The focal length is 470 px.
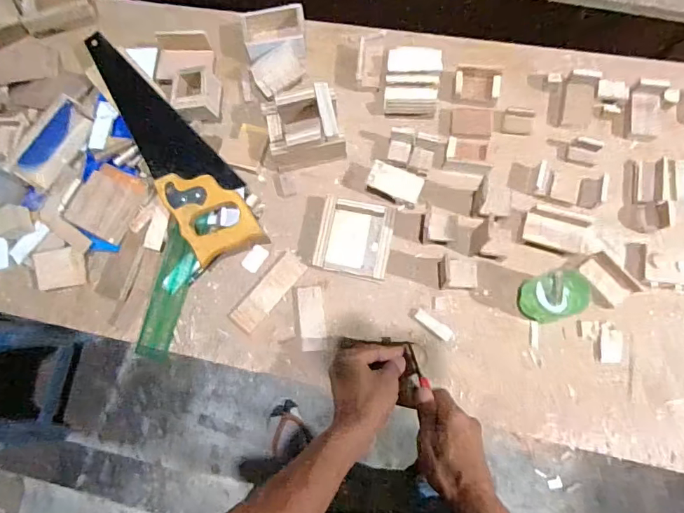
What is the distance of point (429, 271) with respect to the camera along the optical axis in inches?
24.63

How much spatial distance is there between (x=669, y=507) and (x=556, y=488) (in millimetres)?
307

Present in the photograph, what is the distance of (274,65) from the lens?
666 millimetres

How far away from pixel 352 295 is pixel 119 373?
104.5cm

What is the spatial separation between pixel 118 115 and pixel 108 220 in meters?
0.163

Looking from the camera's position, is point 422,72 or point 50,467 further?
point 50,467

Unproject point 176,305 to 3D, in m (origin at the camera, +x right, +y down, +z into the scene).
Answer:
(-0.226, 0.066, 0.617)

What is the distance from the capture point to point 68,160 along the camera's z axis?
645mm

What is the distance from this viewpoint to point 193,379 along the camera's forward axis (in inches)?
53.58

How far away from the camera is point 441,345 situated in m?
0.605

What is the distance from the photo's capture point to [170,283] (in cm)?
61.9

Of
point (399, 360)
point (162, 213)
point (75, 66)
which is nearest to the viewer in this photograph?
point (399, 360)

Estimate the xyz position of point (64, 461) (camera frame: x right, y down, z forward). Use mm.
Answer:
(-803, 592, 1284)

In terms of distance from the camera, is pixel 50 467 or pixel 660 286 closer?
pixel 660 286

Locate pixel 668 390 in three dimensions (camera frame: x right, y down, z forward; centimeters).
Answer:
(39.3, 16.2, 59.8)

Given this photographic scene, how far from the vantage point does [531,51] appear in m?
0.695

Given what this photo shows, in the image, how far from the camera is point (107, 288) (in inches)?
24.26

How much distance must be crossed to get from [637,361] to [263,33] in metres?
0.671

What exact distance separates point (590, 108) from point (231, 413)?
1147 mm

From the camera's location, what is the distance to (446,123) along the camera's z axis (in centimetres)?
66.8

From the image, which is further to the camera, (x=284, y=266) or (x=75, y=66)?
(x=75, y=66)

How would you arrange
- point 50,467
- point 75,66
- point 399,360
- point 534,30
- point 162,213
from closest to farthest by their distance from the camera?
point 399,360, point 162,213, point 75,66, point 534,30, point 50,467

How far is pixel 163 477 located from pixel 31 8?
1.183 meters
